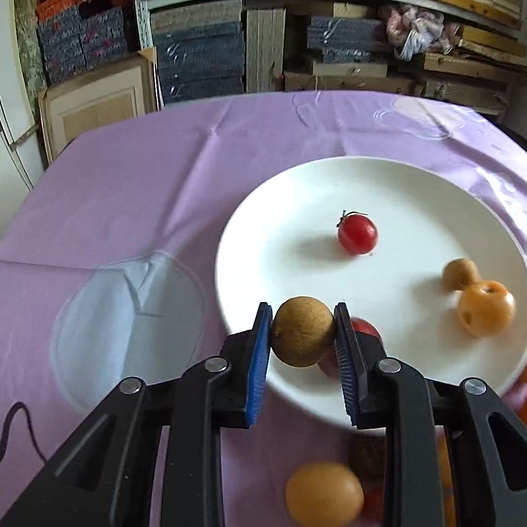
Question: With fake shallow focus locked on the nearest part of the scene, which of the brown round fruit at column 302, row 331 or the cherry tomato at column 357, row 234 would look softer?
A) the brown round fruit B) the cherry tomato
Answer: B

Question: A list sorted from nearest to farthest from the camera puts the brown round fruit at column 302, row 331 before the cherry tomato at column 357, row 234. Is that order correct or wrong?
A) wrong B) correct
Answer: B

